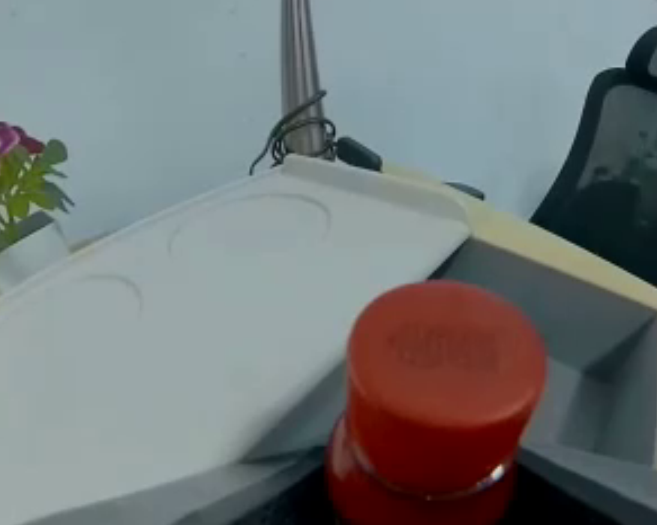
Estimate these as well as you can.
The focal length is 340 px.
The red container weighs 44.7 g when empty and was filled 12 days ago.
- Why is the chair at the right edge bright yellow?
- The chair at the right edge is actually black, not yellow.
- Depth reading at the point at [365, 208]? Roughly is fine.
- 18 centimeters from the camera.
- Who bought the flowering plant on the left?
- I can't tell from the photo
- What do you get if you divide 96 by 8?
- 12
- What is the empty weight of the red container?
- 44.7 g
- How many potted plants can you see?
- Just one
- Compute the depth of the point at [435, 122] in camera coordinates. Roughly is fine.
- About 76 centimeters from the camera.
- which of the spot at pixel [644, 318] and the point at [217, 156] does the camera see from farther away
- Probably the point at [217, 156].
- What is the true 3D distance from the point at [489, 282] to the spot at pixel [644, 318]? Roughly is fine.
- That's roughly 8 centimeters.
